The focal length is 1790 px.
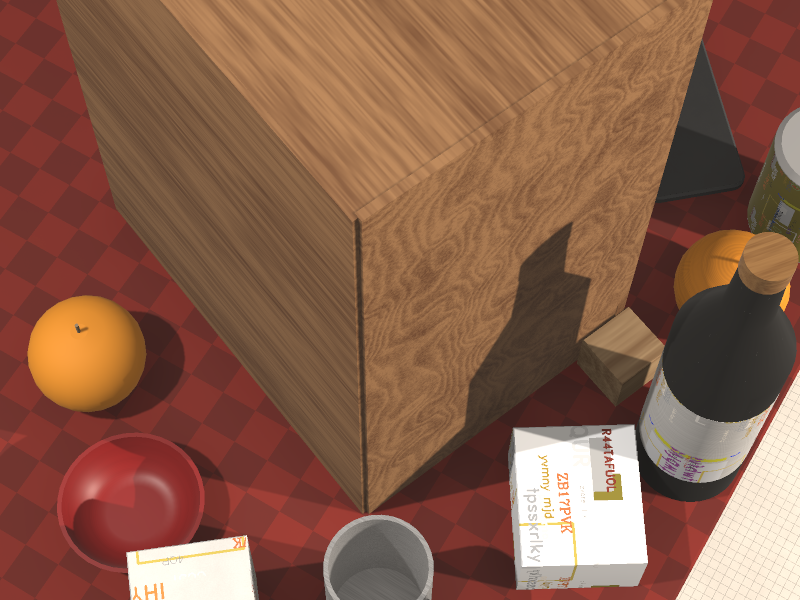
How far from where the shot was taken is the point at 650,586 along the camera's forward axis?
3.947ft

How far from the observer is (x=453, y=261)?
956 millimetres

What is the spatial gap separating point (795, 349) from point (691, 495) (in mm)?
182

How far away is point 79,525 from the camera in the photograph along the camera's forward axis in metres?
1.20

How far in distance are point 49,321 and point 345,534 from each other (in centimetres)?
26.1

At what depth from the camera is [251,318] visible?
115.1 cm

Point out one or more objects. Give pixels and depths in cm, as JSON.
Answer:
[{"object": "bottle", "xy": [719, 376], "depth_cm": 105.1}, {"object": "block", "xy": [620, 356], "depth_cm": 122.9}]

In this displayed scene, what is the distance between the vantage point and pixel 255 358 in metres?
1.22

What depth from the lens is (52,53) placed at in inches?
54.34

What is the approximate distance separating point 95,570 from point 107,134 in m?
0.29

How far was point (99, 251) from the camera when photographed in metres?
1.31

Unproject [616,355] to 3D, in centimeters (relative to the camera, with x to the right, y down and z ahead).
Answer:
(14.9, 3.8, 122.9)

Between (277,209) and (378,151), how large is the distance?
0.10 metres

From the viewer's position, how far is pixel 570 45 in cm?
87.8

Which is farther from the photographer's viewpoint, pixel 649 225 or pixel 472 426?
pixel 649 225

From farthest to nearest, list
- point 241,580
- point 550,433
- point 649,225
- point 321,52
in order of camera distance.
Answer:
point 649,225 > point 550,433 > point 241,580 > point 321,52

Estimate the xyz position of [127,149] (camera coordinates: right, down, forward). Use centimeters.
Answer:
(-17.8, -9.8, 116.4)

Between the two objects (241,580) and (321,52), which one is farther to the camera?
(241,580)
